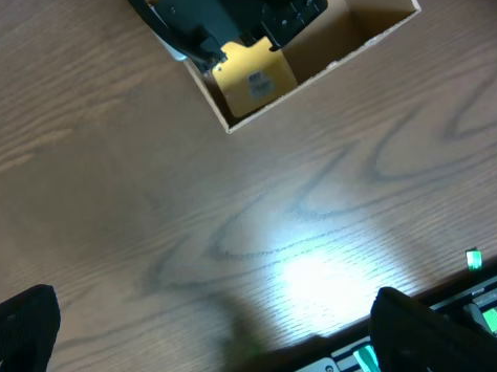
[request] distance from fingertips to the box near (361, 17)? I need it in cm.
[reply] 38.2 cm
